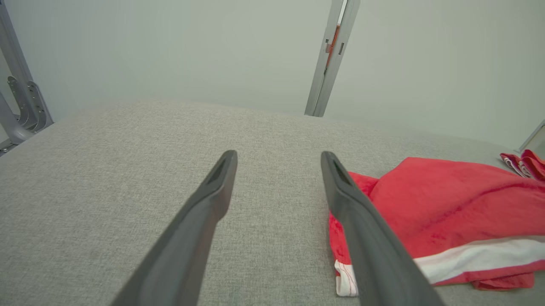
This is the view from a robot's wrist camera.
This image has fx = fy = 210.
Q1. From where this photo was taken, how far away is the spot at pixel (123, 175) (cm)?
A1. 23.2

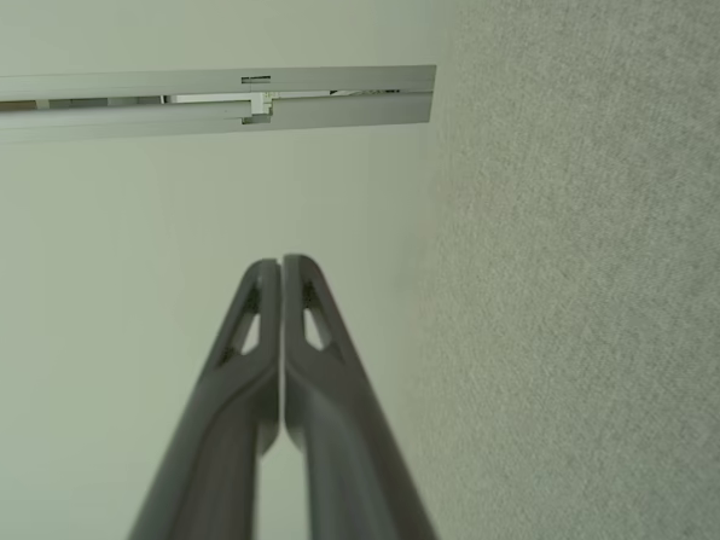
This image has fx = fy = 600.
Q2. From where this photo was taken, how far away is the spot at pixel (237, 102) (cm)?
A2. 70.9

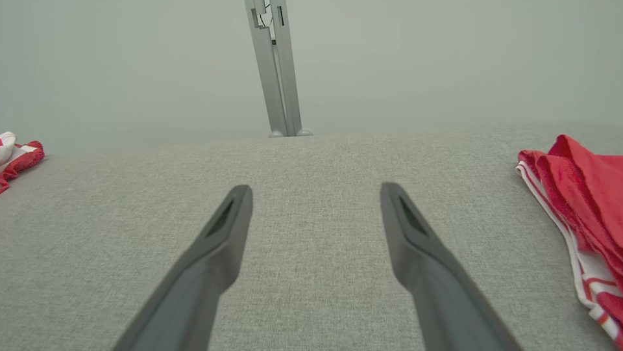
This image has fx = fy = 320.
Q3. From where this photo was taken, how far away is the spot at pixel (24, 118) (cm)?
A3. 80.3

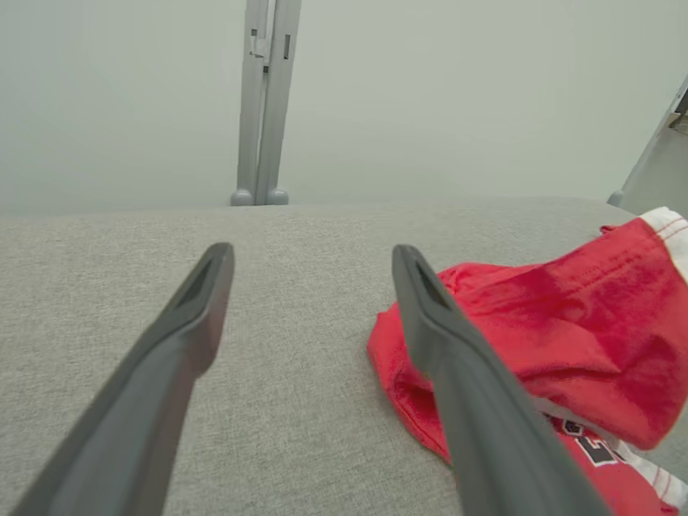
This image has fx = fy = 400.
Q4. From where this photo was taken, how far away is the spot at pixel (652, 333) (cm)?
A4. 19.2

